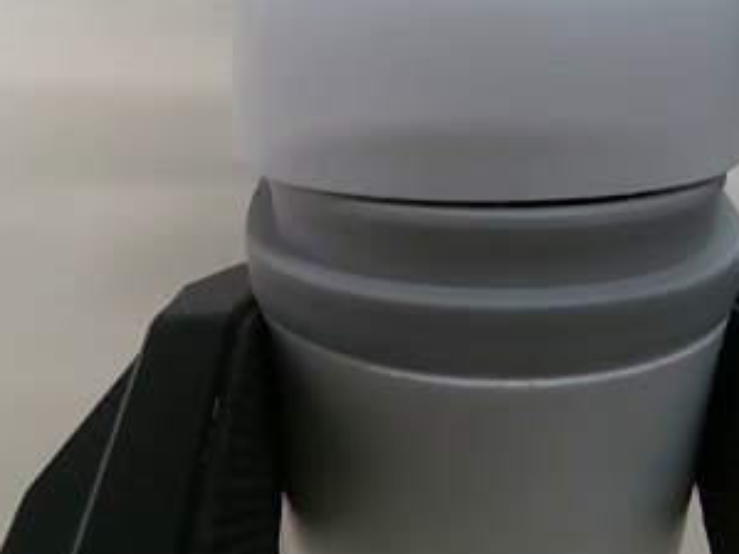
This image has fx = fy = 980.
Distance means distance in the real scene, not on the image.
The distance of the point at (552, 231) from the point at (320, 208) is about 17mm.
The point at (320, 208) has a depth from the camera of 72mm.
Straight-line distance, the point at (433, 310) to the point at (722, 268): 23mm.
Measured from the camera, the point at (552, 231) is 68mm away.
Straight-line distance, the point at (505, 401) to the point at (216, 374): 21mm.
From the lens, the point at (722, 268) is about 73mm away.
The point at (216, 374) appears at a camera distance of 73mm.
